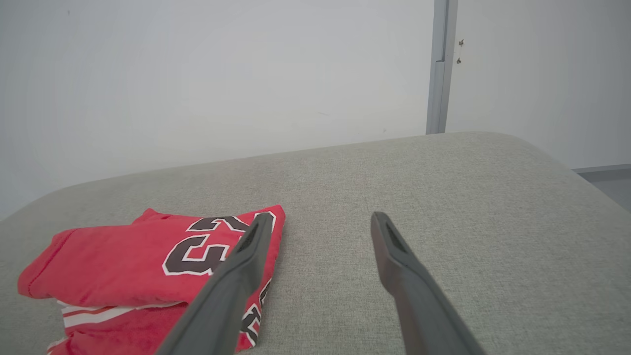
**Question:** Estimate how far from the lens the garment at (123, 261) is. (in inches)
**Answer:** The distance between the lens and the garment at (123, 261) is 8.3 in.

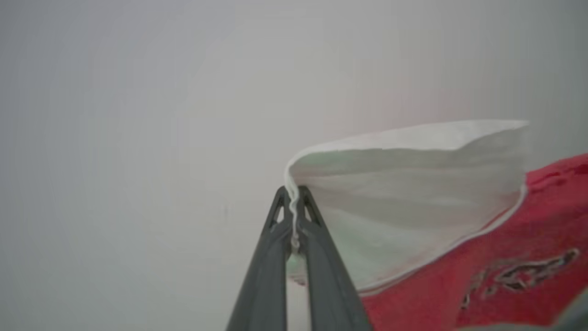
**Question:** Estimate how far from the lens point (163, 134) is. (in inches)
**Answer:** The distance between the lens and point (163, 134) is 13.2 in.

